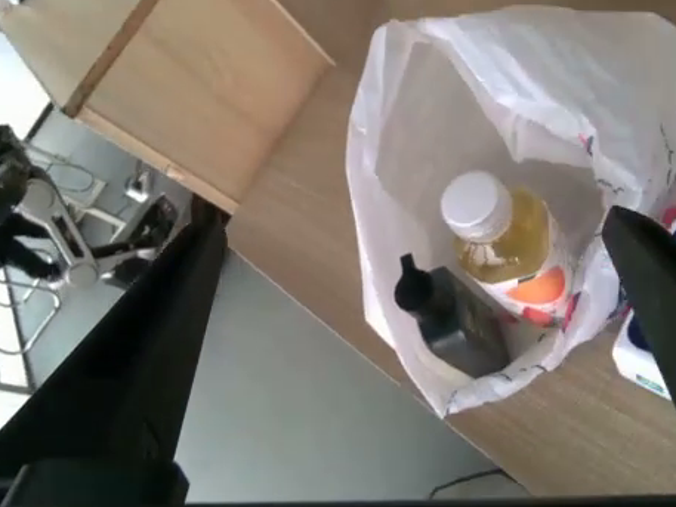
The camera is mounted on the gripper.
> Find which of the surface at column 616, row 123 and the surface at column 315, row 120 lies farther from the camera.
surface at column 315, row 120
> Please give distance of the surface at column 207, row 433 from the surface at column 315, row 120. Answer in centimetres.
128.9
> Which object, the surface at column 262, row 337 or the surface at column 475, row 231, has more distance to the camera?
surface at column 262, row 337
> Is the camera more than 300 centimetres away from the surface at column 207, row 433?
Nope.
